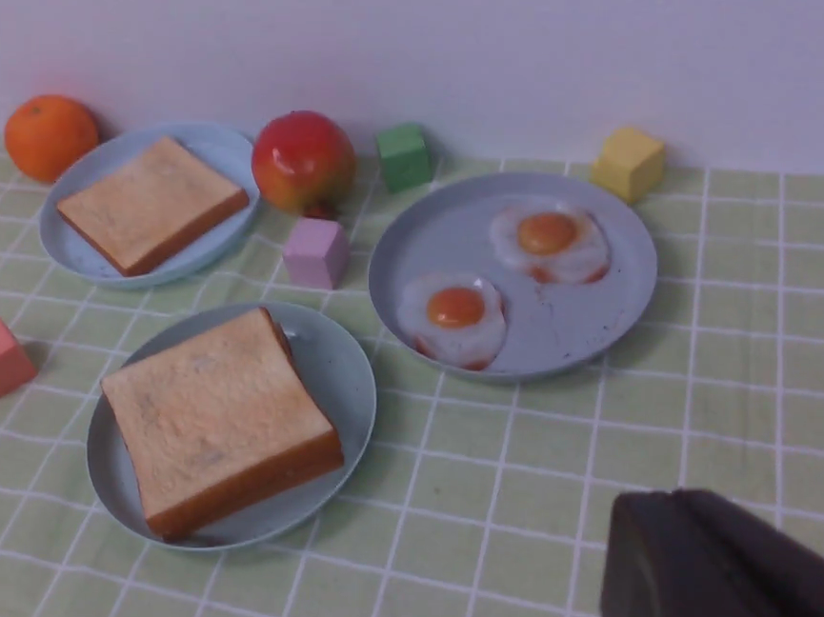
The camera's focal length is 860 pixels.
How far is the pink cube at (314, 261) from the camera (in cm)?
61.6
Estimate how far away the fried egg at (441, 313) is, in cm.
58.4
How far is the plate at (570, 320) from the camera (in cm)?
55.4
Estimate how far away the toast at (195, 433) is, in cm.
50.9
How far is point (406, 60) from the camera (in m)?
0.633
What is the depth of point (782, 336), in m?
0.513
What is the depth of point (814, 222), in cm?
56.1
